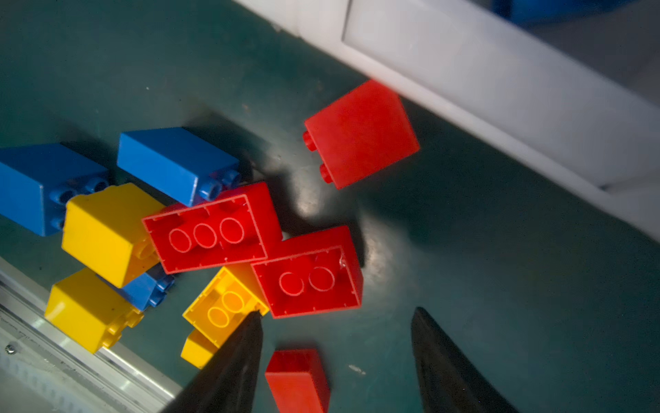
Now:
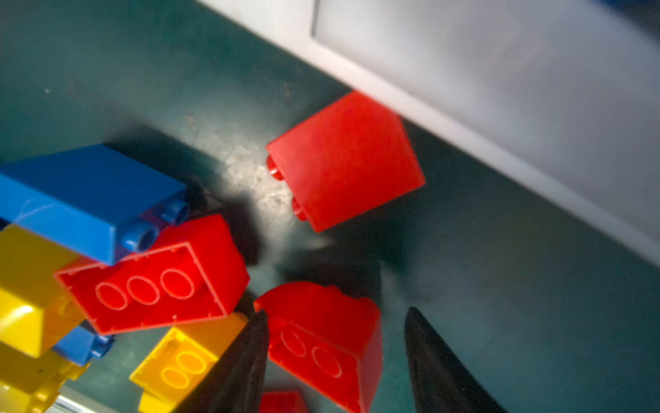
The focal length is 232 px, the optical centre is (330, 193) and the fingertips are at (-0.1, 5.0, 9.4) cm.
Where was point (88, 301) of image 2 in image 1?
[162, 244]
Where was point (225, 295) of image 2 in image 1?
[266, 242]
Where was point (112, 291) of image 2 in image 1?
[182, 236]
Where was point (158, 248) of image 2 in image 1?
[223, 199]
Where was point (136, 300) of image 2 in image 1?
[198, 244]
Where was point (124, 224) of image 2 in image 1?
[202, 177]
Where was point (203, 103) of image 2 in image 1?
[257, 96]
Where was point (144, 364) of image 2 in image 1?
[196, 301]
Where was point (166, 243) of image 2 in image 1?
[228, 196]
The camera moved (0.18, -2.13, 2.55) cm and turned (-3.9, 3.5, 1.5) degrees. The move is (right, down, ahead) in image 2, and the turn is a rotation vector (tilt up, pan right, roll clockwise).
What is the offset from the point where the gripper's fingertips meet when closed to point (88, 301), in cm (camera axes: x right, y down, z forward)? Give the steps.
Same point in image 1: (162, 244)
Lens distortion: small
With the camera's turn undone = (162, 244) rotated by (3.9, -3.5, -1.5) degrees = (143, 234)
Disparity in y = 234 − 301 = -67 px
Pixels from centre = 234 − 193 = 41 px
Depth = (focal length × move down − pixels from centre × move ahead) ÷ disparity = (232 × (-2.13) − 41 × 2.55) ÷ (-67) = (-494.16 − 104.55) ÷ (-67) = -598.71 ÷ (-67) = 8.9 cm
Right of the camera ≈ -9.4 cm
Down from the camera ≈ 3.9 cm
From the fingertips = (right, down, depth) − fingertips = (-9.4, 3.9, 8.9) − (-0.1, 5.0, 9.4) = (-9.3, -1.1, -0.5) cm
Would the fingertips close on that exact spot? no
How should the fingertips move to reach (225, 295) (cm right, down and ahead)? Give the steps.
Same point in image 1: (266, 242)
Lens distortion: small
With the camera's turn undone = (266, 242) rotated by (3.9, -3.5, -1.5) degrees = (252, 228)
Disparity in y = 228 − 295 = -67 px
Pixels from centre = 228 − 193 = 35 px
Depth = (focal length × move down − pixels from centre × move ahead) ÷ disparity = (232 × (-2.13) − 35 × 2.55) ÷ (-67) = (-494.16 − 89.25) ÷ (-67) = -583.41 ÷ (-67) = 8.7 cm
Right of the camera ≈ -4.0 cm
Down from the camera ≈ 3.6 cm
From the fingertips = (right, down, depth) − fingertips = (-4.0, 3.6, 8.7) − (-0.1, 5.0, 9.4) = (-3.9, -1.4, -0.7) cm
Would the fingertips close on that exact spot? maybe
